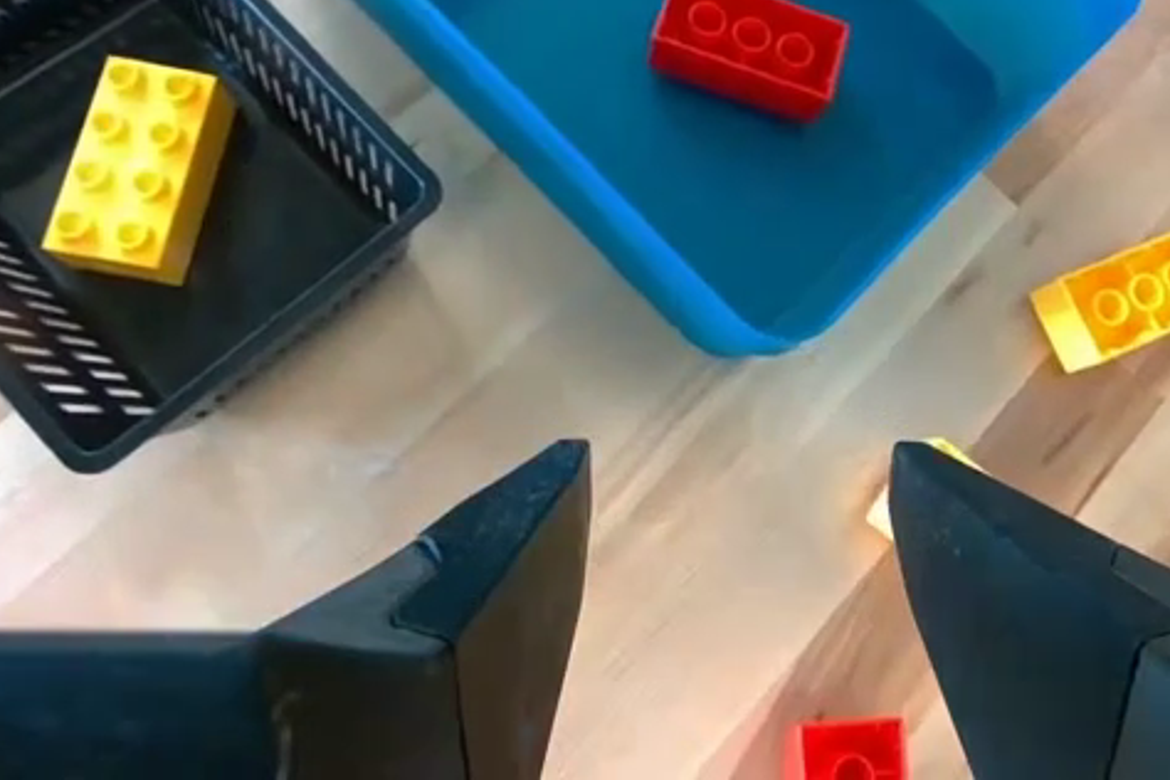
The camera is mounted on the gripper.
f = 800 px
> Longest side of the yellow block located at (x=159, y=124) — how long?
0.065 meters
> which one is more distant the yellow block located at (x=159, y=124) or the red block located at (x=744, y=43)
the red block
